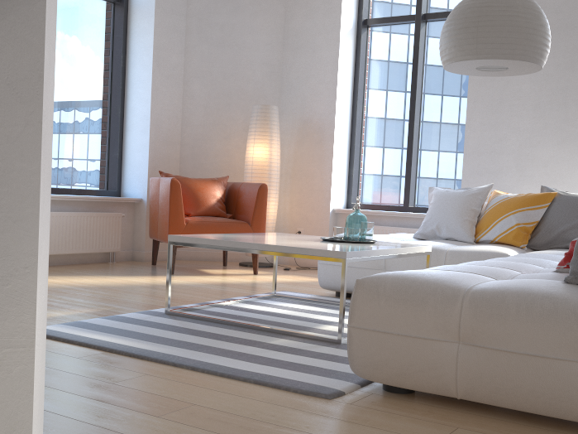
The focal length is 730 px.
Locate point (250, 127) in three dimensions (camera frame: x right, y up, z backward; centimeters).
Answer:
(-37, 86, -707)

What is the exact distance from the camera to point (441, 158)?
7.10 meters

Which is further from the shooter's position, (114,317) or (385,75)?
(385,75)

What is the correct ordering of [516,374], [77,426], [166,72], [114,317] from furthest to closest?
[166,72], [114,317], [516,374], [77,426]

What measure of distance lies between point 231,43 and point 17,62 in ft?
21.9

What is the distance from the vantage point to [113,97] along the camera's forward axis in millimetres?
7098

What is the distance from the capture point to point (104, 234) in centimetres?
656

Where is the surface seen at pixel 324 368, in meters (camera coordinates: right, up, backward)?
(0.14, -0.60, -2.90)

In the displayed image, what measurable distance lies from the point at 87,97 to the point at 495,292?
17.5 ft

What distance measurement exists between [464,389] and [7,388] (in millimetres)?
1807

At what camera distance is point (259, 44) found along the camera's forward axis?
293 inches

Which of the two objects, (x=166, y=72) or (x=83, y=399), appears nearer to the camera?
(x=83, y=399)

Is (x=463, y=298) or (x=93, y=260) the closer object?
(x=463, y=298)

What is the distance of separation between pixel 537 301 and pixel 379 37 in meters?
5.54

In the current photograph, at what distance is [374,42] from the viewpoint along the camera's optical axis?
7.48 metres

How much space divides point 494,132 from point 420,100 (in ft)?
3.44

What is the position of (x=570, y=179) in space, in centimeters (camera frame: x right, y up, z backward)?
(229, 31, -604)

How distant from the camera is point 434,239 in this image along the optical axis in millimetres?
5409

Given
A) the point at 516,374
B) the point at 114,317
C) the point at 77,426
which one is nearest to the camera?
the point at 77,426

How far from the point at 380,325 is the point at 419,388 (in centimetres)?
25

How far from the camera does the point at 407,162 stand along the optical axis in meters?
7.15

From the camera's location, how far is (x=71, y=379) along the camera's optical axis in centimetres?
256

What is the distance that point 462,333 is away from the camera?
241cm
